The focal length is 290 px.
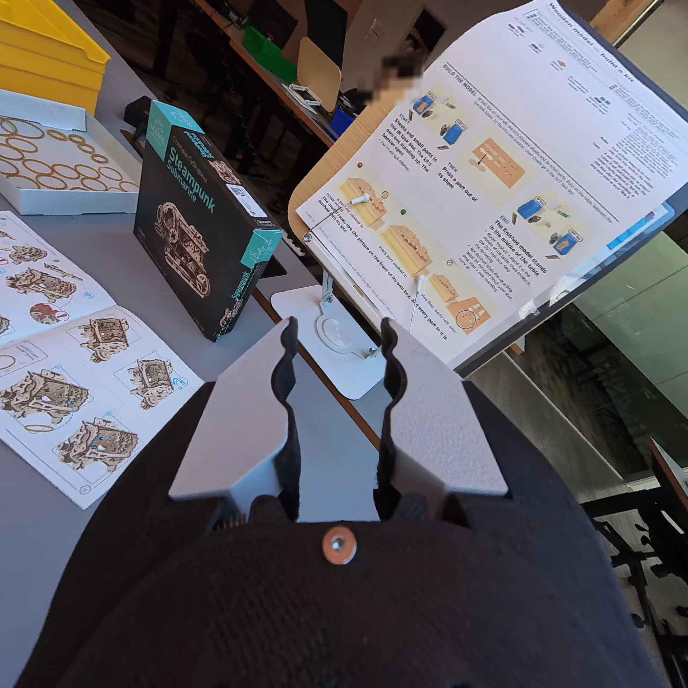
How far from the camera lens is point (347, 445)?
397mm

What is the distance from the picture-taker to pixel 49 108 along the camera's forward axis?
1.345 feet

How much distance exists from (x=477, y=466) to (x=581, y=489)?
3620mm

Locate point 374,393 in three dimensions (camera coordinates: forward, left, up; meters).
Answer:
(0.496, -0.053, -0.086)

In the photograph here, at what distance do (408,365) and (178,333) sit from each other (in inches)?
13.14

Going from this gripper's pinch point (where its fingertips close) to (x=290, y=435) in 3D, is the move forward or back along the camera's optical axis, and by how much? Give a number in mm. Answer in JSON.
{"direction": "back", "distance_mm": 79}

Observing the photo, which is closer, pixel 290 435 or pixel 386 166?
pixel 290 435

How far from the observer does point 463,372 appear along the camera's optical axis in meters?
0.347

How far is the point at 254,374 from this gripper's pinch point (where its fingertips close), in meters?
0.068

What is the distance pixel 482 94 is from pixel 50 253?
19.86 inches

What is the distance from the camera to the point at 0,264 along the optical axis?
27.4 cm

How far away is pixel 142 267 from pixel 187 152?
16.7 centimetres

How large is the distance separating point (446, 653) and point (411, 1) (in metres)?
5.723

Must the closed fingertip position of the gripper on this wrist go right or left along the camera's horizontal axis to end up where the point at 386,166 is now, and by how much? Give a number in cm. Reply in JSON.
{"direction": "right", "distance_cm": 5.5}

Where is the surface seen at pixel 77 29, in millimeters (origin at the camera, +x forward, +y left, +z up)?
(428, 395, 466)

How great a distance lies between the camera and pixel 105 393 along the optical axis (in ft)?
0.872

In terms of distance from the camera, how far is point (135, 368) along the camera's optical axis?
293 mm

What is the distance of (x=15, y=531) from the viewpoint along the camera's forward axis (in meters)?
0.193

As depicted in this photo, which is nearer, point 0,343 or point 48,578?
point 48,578

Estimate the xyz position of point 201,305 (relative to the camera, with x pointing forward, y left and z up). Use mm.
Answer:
(350, 173, 47)

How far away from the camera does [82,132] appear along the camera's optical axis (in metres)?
0.452

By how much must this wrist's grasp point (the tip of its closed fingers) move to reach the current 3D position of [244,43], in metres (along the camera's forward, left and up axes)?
(1.594, 0.598, 1.808)

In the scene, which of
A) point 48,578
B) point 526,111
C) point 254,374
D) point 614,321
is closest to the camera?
point 254,374

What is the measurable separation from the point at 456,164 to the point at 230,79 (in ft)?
8.315

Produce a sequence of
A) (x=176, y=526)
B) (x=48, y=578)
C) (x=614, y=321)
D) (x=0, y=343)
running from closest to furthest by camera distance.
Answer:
(x=176, y=526), (x=48, y=578), (x=0, y=343), (x=614, y=321)

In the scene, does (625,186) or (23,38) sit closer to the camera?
(625,186)

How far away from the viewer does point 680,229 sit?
2815mm
